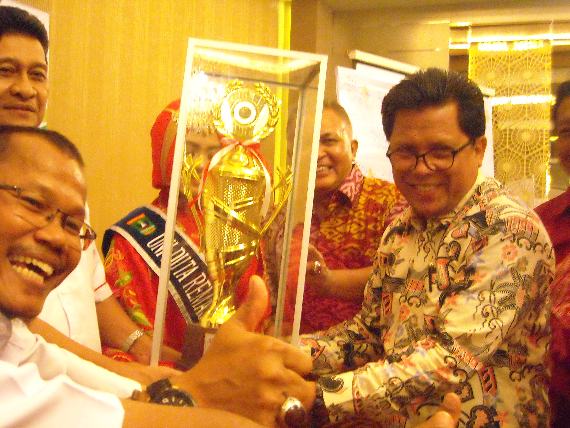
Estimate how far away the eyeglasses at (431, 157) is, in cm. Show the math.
Edges: (386, 153), (471, 142)
Real span ≈ 16.3 cm
Span in pixels = √((471 - 386)² + (153 - 142)²) = 86 px
Focal length ≈ 810 px
Distance = focal length · real span / span in pixels = 810 · 16.3 / 86 = 153.5 cm
